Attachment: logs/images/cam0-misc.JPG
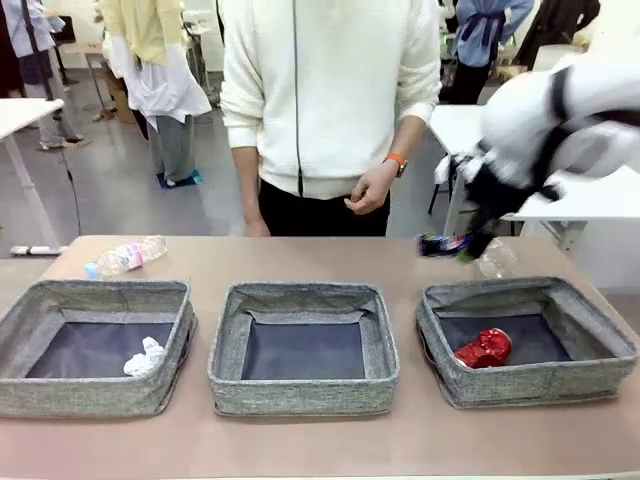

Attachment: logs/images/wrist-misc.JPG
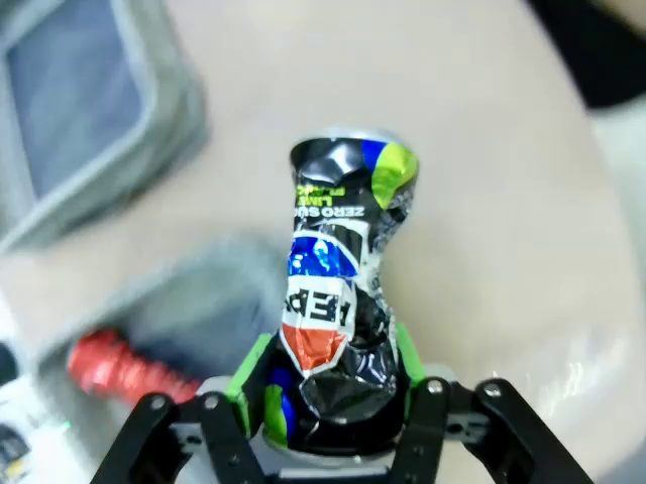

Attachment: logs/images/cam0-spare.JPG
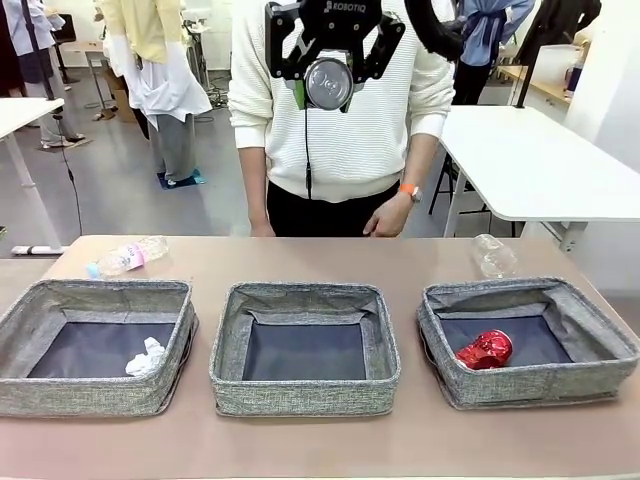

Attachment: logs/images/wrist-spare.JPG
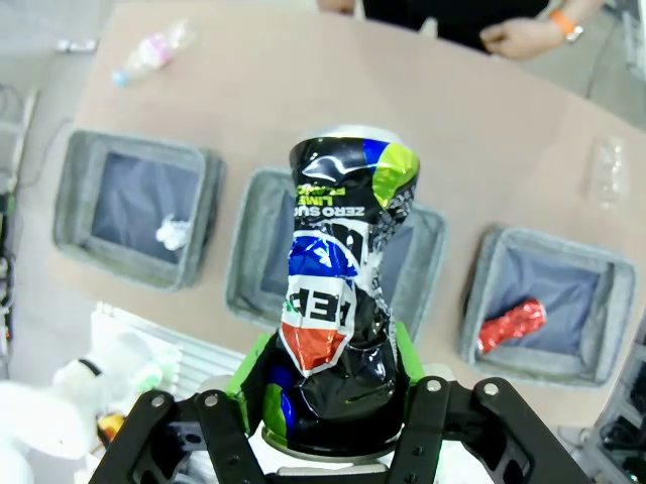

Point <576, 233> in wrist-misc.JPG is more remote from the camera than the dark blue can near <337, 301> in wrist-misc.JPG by 138 mm.
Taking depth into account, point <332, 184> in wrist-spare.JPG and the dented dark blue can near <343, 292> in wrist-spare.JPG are 34 mm apart.
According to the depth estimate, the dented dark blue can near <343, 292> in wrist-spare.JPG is 110 mm from the camera.
